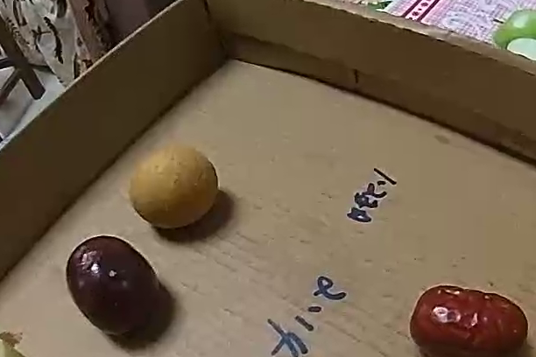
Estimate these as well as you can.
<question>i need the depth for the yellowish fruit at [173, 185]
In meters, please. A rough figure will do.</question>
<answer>Maybe 0.16 meters.</answer>
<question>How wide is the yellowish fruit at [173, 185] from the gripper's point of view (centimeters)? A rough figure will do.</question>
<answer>About 3 centimeters, judging by the image.</answer>
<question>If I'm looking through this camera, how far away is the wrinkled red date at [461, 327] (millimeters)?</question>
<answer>Roughly 121 millimeters.</answer>
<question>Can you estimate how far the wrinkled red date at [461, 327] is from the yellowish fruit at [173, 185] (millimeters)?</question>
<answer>93 millimeters</answer>
